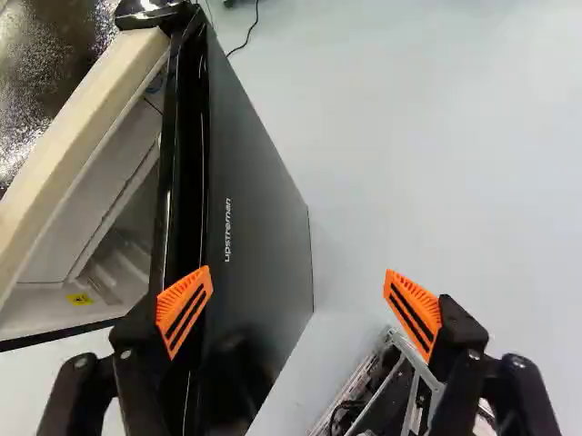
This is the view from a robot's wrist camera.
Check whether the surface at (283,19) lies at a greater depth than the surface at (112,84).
Yes.
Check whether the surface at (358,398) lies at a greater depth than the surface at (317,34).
No.
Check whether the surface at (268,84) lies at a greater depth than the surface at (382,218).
Yes.
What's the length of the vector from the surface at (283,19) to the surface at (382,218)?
1288mm.
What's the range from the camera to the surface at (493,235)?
850mm.
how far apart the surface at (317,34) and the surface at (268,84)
389mm.
